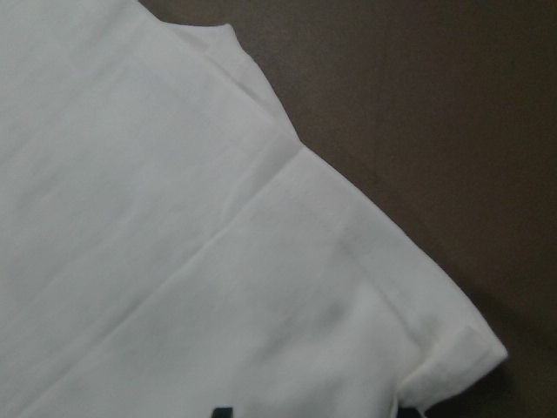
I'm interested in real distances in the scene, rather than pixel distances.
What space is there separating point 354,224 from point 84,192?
142 millimetres

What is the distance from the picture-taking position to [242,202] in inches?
7.46

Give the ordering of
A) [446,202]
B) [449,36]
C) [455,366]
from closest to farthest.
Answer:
[455,366] → [446,202] → [449,36]

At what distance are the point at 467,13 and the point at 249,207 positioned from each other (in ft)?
0.45

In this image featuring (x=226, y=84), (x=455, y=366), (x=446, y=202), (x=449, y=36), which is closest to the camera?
(x=455, y=366)

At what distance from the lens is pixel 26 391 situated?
0.19 meters

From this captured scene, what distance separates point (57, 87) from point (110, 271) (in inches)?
4.73

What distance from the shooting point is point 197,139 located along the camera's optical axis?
0.672ft

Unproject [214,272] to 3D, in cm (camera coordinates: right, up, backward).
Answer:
(-3.0, -2.9, -18.3)

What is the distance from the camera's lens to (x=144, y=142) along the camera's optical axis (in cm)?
21.2

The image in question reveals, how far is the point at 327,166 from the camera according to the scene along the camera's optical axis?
183mm

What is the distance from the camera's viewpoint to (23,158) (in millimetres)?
230

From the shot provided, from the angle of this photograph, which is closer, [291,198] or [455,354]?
[455,354]

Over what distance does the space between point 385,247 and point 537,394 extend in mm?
73

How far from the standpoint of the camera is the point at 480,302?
0.15 metres

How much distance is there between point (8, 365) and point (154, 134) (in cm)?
13.5

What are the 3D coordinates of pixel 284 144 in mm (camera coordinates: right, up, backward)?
(2, 30, -192)

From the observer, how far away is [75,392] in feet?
0.60

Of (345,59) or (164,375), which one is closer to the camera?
(164,375)

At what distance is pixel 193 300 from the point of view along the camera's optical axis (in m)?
0.18

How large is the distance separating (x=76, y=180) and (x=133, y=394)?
0.11 metres

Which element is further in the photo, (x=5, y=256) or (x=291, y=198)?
(x=5, y=256)

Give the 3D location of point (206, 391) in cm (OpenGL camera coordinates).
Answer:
(-3.1, -7.7, -17.0)
